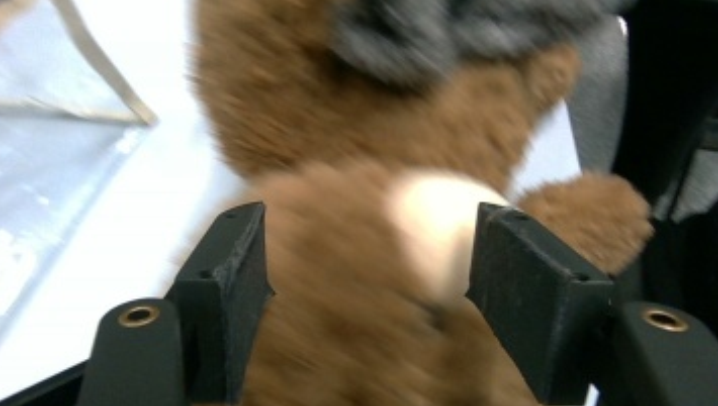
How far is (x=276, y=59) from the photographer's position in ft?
0.51

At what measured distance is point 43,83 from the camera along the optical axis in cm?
33.8

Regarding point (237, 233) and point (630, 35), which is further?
point (630, 35)

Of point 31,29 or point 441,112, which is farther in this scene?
point 31,29

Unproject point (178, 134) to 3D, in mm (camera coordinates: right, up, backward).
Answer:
(-127, 48, -300)

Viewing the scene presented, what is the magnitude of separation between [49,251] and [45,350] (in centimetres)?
6.2

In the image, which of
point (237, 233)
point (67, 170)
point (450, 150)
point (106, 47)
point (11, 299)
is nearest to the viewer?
point (237, 233)

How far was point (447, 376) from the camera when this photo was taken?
9.1cm

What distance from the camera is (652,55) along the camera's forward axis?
1.291 ft

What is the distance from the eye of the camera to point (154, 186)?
27.1cm

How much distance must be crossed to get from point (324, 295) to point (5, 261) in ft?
0.81

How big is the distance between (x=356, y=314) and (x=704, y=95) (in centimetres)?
45.9

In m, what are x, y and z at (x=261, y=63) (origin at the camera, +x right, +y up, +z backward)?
(-0.035, 0.051, -0.157)

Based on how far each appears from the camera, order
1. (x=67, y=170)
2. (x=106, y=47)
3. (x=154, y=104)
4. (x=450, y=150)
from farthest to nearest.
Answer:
1. (x=106, y=47)
2. (x=154, y=104)
3. (x=67, y=170)
4. (x=450, y=150)

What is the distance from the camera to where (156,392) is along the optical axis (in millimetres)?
48

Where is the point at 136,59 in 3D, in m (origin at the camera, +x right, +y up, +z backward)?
(-0.188, 0.121, -0.357)

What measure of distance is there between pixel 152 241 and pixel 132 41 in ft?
0.74

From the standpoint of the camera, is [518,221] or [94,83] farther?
[94,83]

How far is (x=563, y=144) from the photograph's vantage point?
29.2cm

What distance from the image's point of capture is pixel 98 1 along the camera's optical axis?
1.385ft

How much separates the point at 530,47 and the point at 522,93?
0.02 meters

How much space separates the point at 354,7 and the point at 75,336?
8.10 inches

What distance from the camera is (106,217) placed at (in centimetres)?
25.7
